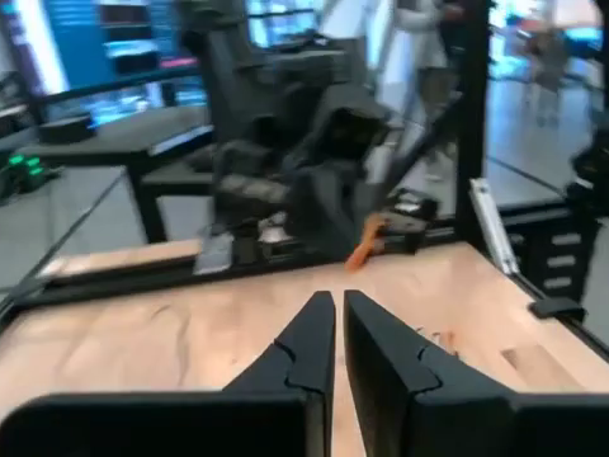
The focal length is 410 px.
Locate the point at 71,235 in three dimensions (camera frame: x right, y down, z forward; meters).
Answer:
(-1.739, 0.052, 3.019)

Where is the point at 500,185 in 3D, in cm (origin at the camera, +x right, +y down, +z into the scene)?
(138.2, -30.0, 291.9)

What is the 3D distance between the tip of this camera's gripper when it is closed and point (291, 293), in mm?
487

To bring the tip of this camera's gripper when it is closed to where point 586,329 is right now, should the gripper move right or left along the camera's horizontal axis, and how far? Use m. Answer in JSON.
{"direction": "right", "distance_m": 0.311}

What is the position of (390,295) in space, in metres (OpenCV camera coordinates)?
(0.117, 0.091, 0.564)

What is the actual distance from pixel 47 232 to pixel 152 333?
124.83 inches

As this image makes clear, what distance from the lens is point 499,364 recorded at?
430mm

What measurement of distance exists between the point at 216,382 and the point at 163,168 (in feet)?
2.392

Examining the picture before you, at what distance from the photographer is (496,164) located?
329.3cm

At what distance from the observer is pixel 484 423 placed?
41 millimetres

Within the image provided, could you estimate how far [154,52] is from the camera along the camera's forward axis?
124.6 centimetres

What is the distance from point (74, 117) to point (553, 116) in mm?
4549

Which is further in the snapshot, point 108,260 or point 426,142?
point 108,260

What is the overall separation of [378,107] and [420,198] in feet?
0.292

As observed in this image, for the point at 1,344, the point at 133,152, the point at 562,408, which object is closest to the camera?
the point at 562,408

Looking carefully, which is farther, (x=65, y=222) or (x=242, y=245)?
(x=65, y=222)

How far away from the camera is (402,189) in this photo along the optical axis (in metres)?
0.353

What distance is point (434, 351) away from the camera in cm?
7.2

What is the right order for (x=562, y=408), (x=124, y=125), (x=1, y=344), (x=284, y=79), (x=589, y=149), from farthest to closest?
(x=124, y=125) → (x=589, y=149) → (x=1, y=344) → (x=284, y=79) → (x=562, y=408)

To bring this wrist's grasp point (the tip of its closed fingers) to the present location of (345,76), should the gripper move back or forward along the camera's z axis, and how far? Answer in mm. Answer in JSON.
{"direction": "forward", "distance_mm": 242}

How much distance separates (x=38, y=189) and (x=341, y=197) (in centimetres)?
483.2

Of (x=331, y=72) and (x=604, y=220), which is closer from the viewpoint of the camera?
(x=331, y=72)

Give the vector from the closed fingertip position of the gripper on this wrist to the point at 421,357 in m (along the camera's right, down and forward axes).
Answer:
(0.012, 0.001, -0.040)

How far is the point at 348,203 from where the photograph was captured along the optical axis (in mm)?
295

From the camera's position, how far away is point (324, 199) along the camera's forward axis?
284 millimetres

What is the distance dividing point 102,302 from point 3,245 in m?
3.108

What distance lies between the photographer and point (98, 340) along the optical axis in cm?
53.5
